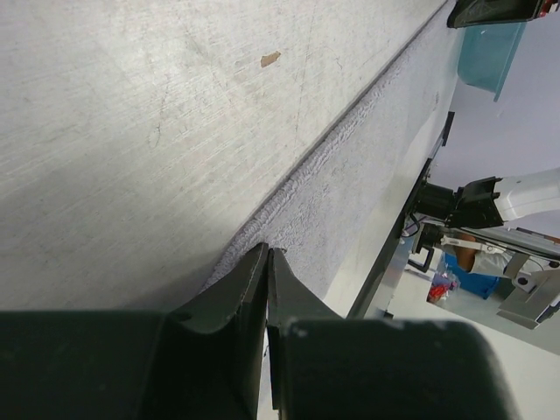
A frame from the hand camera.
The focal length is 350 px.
How far away from the viewer does point [443, 151] sit (meters)?
Answer: 0.899 metres.
From the camera, how far is point [45, 140] (meters)?
Answer: 0.063 metres.
How far from the camera would you say point [427, 158] is (meters)?
Answer: 0.696 metres.
